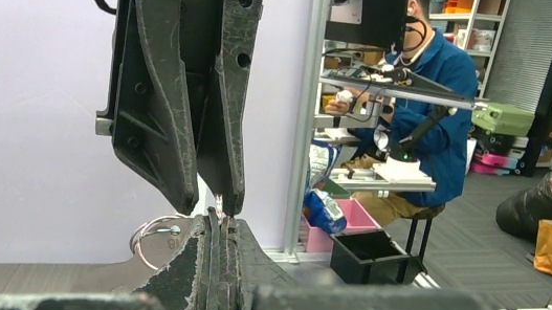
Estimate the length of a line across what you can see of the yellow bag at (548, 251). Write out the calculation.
Physical size ~ 32.6 cm
Endpoints: (548, 221), (548, 273)
Size in the image = 273 - 221 = 52 px
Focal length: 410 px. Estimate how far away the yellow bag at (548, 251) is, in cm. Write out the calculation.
Distance = focal length * physical size / size in the image = 410 * 32.6 / 52 = 257.0 cm
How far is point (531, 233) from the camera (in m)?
2.83
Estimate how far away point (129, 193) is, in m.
0.89
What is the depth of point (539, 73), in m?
4.11
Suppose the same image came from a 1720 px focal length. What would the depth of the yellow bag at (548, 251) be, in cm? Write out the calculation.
Distance = focal length * physical size / size in the image = 1720 * 32.6 / 52 = 1078.3 cm
